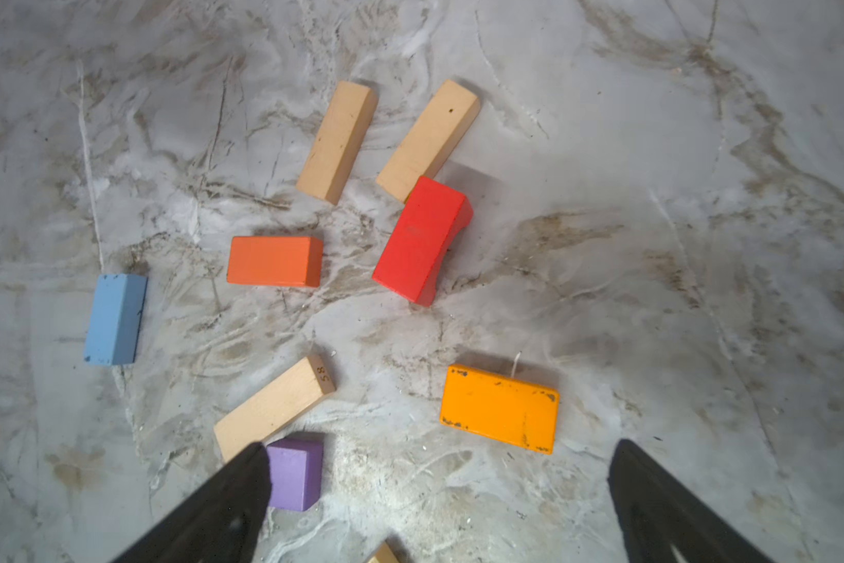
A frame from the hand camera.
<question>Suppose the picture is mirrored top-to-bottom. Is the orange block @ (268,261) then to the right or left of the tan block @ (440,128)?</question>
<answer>left</answer>
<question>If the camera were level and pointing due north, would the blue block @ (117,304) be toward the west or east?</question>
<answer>west</answer>
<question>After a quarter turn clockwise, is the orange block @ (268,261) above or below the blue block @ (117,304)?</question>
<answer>below</answer>
